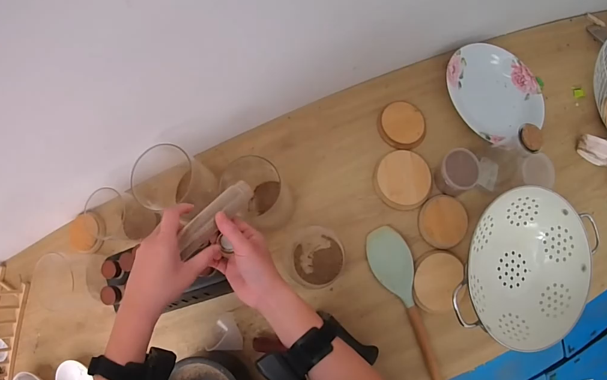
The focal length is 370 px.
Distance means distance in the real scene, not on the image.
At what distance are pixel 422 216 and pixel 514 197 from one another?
159 millimetres

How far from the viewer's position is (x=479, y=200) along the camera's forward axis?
0.579m

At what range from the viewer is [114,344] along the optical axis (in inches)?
12.43

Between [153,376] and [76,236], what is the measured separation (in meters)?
0.419

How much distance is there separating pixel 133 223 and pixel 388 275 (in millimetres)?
463

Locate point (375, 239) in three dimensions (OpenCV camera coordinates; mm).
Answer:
(115, 75, 579)

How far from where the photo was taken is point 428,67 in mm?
654

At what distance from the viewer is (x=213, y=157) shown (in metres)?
0.637

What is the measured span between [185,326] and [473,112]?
0.648 metres

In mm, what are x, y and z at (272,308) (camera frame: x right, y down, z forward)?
(-32, 132, 400)

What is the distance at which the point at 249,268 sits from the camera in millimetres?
404

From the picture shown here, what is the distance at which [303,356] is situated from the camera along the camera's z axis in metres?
0.380

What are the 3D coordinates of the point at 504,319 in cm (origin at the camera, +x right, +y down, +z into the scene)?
(32.0, 17.9, 48.3)

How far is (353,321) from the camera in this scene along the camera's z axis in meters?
0.563

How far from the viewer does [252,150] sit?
64.2cm

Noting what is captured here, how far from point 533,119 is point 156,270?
26.63 inches

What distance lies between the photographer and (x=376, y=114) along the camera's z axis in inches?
24.99
